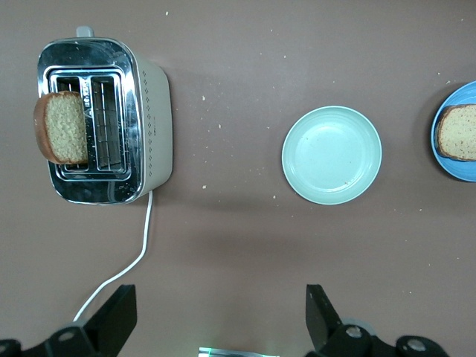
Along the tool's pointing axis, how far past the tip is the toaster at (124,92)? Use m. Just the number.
0.272
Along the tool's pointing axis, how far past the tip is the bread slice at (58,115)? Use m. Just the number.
0.253
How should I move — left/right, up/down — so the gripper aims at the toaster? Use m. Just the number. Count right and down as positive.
[-0.160, -0.170]
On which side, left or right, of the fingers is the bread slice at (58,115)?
left
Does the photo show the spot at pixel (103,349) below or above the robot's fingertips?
below
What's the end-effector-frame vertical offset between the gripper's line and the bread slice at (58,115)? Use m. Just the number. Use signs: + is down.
-0.134
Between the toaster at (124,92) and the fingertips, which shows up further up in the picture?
the toaster at (124,92)
